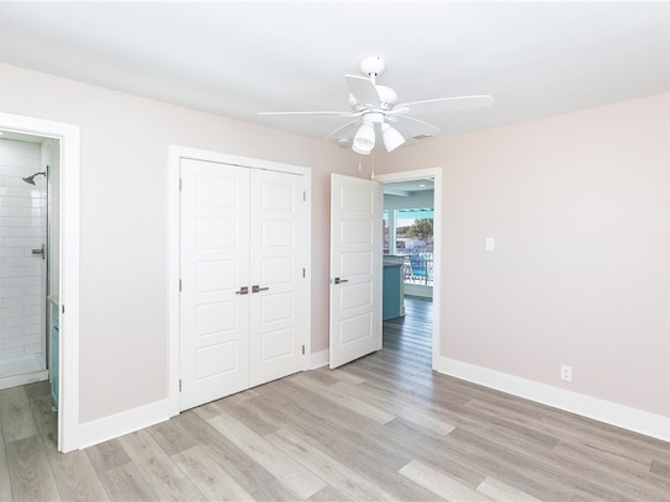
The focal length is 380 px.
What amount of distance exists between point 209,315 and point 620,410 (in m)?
3.30

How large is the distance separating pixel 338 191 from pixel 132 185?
1881mm

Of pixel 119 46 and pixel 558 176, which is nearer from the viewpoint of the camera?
pixel 119 46

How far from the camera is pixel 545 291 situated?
311 centimetres

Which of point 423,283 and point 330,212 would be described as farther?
point 423,283

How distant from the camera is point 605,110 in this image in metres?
2.73

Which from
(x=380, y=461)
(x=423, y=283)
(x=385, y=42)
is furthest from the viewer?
(x=423, y=283)

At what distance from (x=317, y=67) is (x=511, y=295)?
2524 mm

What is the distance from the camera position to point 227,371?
131 inches

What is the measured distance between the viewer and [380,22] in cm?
174

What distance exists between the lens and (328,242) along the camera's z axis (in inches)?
161

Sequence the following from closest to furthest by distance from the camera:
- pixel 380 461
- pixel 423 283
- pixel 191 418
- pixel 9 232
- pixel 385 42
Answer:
pixel 385 42
pixel 380 461
pixel 191 418
pixel 9 232
pixel 423 283

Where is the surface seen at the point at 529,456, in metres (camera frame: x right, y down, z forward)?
(1.25, 1.32, 2.34)

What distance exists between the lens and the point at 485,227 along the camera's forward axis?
11.5 ft

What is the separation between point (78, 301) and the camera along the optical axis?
8.47 ft

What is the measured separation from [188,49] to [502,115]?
237 centimetres

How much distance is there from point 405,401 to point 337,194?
6.87 ft

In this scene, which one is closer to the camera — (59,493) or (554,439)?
(59,493)

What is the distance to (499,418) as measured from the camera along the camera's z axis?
2857 millimetres

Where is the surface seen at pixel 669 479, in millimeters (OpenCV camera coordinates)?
(1957, 1335, 2089)

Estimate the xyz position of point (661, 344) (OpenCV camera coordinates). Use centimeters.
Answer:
(232, 66, 253)

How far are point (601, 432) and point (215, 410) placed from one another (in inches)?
115

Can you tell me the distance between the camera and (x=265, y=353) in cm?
360
